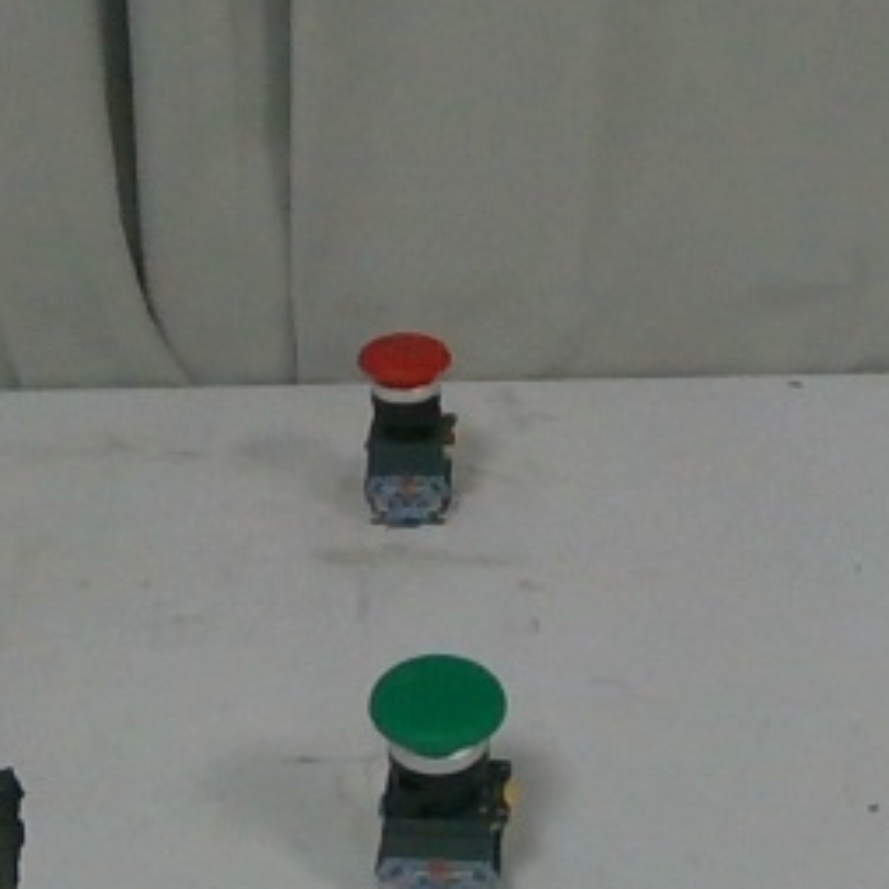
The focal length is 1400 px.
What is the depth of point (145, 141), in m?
0.619
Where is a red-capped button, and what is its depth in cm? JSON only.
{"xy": [404, 358], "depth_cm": 57.1}
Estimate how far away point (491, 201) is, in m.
0.644
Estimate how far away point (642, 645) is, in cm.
52.5
